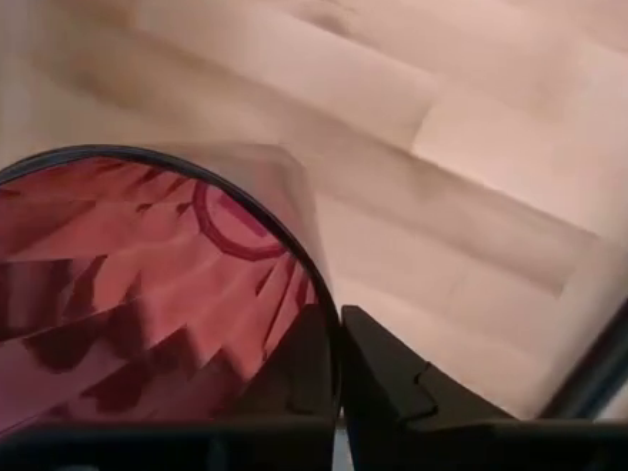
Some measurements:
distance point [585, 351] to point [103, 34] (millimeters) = 370
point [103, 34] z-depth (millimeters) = 285
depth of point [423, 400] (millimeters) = 64
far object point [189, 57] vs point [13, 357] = point [189, 57]
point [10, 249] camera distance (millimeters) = 114
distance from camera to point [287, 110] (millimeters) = 285
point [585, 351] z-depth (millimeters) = 307
